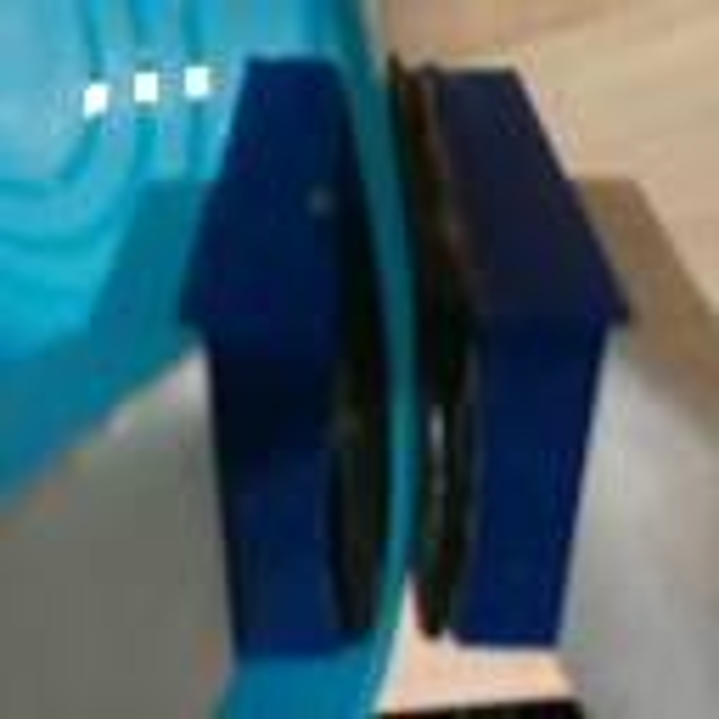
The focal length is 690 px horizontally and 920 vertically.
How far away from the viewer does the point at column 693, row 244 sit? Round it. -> 0.48 m
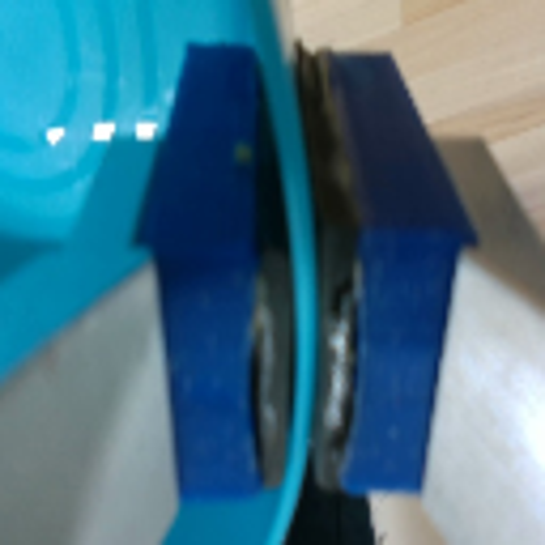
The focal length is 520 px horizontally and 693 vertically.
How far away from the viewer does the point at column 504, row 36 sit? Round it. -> 0.35 m
